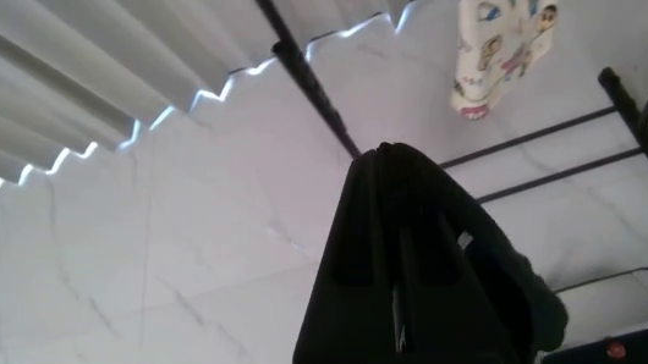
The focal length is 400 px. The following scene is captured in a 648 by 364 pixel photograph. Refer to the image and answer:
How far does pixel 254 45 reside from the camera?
1.53 m

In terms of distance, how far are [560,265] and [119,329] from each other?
1388 mm

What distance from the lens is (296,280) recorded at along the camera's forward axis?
1.23 m

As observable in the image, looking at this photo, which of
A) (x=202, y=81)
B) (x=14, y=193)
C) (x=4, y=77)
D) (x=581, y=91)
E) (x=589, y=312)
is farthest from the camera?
(x=14, y=193)

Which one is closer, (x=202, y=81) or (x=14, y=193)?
(x=202, y=81)

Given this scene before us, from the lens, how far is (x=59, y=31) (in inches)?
48.74

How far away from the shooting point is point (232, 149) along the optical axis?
4.939ft

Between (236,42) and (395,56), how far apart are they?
1.937 feet

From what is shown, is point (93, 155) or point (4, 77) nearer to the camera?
point (4, 77)

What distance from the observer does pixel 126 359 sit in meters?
1.34

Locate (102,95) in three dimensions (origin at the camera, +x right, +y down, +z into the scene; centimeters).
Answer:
(-81.0, -31.6, 149.2)

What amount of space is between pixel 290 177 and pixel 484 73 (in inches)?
36.43

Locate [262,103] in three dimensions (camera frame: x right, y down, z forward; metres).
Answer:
(-0.234, -0.302, 1.539)

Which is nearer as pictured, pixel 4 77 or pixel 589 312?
pixel 589 312

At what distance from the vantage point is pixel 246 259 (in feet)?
4.32

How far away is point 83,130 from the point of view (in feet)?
5.20

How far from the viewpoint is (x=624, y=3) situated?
3.826ft

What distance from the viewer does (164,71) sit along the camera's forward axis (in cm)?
150.8

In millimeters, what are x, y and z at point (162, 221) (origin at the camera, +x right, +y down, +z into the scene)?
(-592, 145, 1500)

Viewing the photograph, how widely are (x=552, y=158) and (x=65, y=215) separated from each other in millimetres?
1808

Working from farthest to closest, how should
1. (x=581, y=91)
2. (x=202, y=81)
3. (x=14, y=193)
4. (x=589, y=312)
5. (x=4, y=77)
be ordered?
(x=14, y=193) > (x=202, y=81) > (x=4, y=77) > (x=581, y=91) > (x=589, y=312)

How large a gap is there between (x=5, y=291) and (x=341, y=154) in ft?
4.77

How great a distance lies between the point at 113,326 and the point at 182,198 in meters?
0.49
